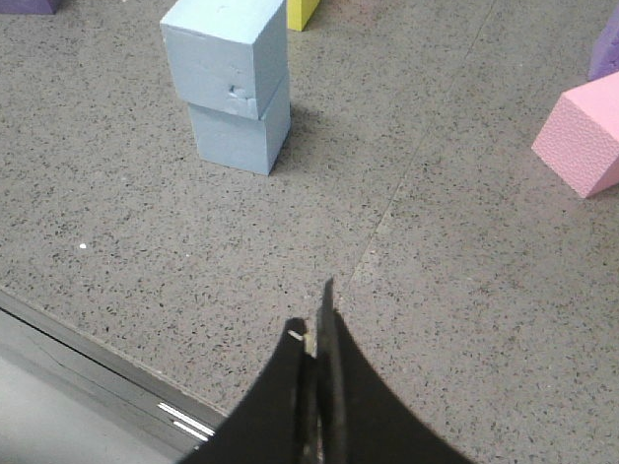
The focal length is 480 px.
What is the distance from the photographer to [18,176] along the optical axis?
1.223 ft

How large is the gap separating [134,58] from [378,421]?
0.463 metres

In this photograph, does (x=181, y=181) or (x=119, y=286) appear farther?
(x=181, y=181)

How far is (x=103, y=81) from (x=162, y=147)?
4.02 inches

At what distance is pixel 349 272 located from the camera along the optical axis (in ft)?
1.104

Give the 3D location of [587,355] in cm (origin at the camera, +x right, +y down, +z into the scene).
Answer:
(17.4, 7.7, 31.0)

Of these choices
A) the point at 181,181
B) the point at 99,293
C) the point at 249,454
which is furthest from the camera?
the point at 181,181

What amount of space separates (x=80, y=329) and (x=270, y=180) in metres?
0.168

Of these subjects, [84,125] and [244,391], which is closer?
[244,391]

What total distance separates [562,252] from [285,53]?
0.243 meters

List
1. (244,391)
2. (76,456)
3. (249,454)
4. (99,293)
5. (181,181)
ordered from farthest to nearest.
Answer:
(76,456) → (181,181) → (99,293) → (244,391) → (249,454)

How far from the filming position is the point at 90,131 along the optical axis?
15.81 inches

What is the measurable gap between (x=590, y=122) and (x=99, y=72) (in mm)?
409

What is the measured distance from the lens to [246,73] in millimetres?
301

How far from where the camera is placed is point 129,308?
316 mm

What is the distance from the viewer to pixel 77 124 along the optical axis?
0.405 meters

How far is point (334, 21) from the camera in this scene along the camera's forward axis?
50.0cm

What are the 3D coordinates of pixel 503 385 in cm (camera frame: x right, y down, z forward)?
(11.6, 9.2, 29.7)

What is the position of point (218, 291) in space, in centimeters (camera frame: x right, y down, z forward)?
(-6.1, 3.9, 32.5)

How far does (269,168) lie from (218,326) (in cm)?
13.2

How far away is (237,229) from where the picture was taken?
0.353 metres

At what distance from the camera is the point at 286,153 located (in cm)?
39.6
